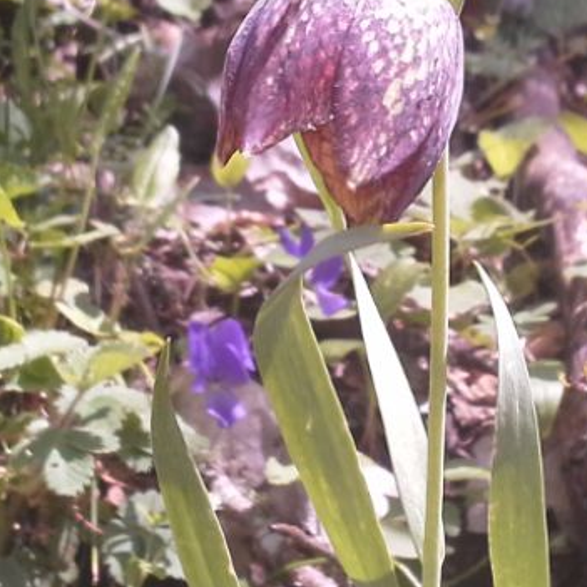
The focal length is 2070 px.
What is the length of the small purple violet flower at (x=219, y=365) at its widest or tallest, whichever is longer? 0.8 in.
What's the depth to the small purple violet flower at (x=219, y=365)? 15.5 in.
